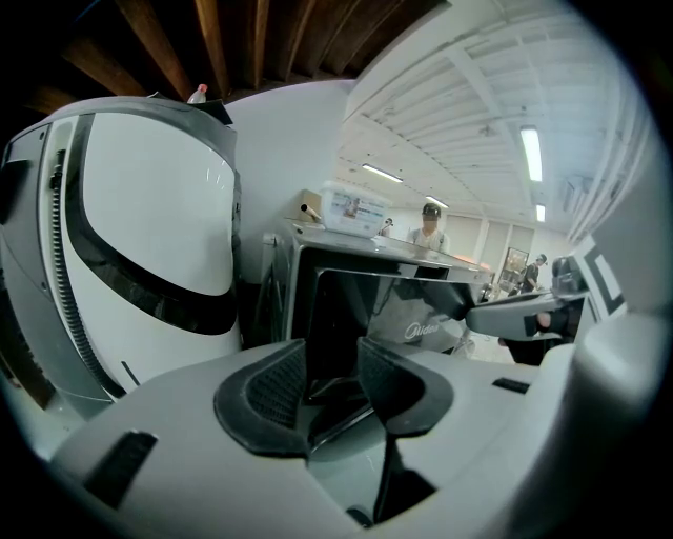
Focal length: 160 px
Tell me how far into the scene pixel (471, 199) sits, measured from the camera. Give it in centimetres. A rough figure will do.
346 cm.
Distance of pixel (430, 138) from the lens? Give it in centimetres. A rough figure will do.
184 cm.
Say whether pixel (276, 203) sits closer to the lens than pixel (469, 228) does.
Yes.
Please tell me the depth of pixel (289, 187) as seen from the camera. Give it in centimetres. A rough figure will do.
129 cm.
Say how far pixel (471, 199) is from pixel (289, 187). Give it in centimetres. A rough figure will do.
496 cm.
